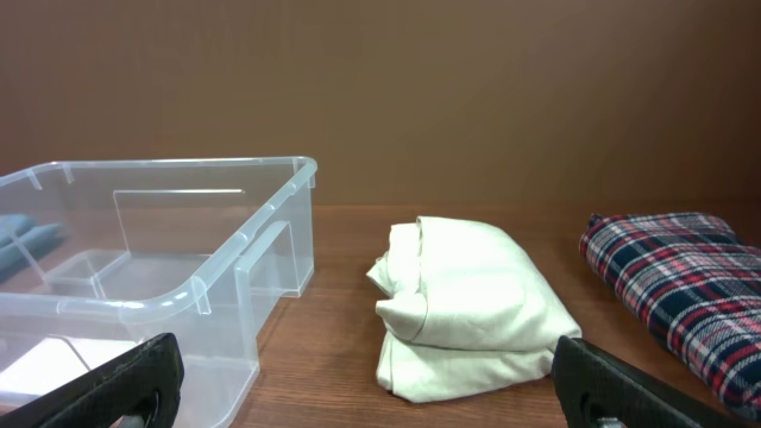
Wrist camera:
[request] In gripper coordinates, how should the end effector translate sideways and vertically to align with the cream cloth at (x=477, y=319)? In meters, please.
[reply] Right 0.070m; down 0.111m.
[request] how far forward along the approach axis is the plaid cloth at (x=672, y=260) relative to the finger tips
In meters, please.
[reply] 0.211m.
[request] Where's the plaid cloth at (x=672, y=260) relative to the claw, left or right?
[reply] Right.
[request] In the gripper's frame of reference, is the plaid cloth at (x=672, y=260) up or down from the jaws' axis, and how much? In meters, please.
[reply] Down 0.103m.
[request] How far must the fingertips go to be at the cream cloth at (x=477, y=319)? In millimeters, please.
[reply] 196mm.
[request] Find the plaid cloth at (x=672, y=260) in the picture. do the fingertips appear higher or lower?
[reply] Lower.
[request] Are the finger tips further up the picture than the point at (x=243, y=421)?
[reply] Yes.
